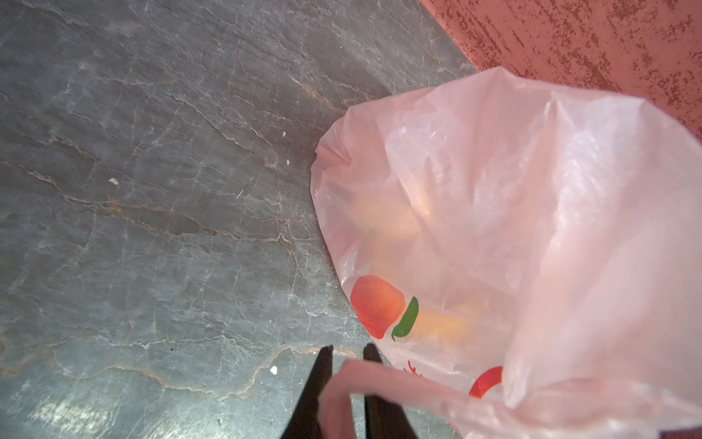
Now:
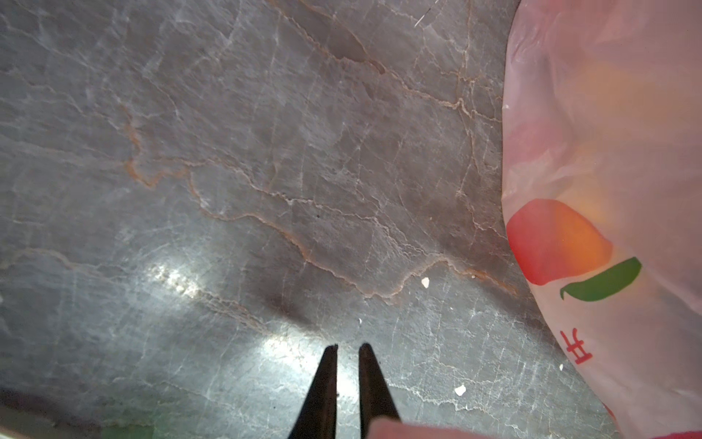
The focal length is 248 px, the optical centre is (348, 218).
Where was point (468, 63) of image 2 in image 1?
[282, 210]
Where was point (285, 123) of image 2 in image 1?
[136, 290]
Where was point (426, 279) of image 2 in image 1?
[274, 367]
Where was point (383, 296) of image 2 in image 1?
[238, 393]
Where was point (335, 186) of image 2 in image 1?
[185, 323]
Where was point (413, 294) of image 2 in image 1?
[265, 383]
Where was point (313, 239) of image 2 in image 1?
[169, 368]
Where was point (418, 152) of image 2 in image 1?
[252, 278]
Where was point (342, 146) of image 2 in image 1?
[188, 292]
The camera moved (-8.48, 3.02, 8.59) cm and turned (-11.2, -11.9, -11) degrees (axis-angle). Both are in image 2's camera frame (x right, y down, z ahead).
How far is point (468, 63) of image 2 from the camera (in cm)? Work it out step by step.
Same point in image 1: (282, 210)
Lens distortion: small, but non-square pixels can throw off triangulation
Estimated depth ≈ 15.9 cm
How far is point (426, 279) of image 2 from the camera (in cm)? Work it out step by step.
Same point in image 1: (274, 367)
Lens distortion: small, but non-square pixels can throw off triangulation
Estimated depth ≈ 15.8 cm
